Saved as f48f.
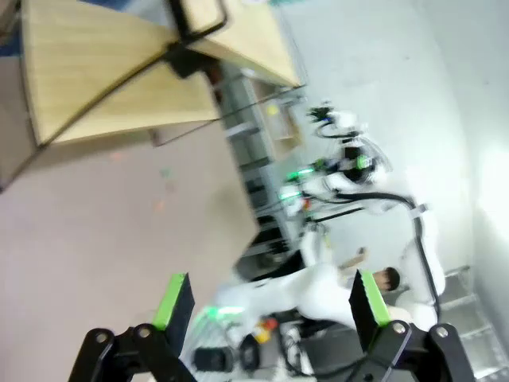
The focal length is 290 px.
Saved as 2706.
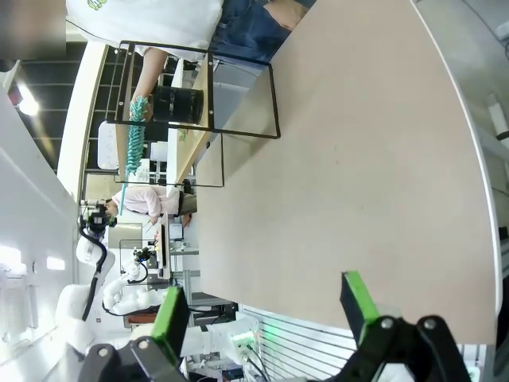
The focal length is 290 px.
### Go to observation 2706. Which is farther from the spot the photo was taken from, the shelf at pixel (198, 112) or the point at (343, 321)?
shelf at pixel (198, 112)

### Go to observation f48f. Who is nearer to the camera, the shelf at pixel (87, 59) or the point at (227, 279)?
shelf at pixel (87, 59)

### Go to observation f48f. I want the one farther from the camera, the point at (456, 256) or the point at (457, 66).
point at (456, 256)

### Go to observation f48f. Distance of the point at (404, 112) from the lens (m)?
2.99

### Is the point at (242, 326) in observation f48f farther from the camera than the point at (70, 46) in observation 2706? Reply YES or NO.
NO.

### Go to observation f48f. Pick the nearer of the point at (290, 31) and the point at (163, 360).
point at (163, 360)

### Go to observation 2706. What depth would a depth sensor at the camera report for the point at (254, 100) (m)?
0.74

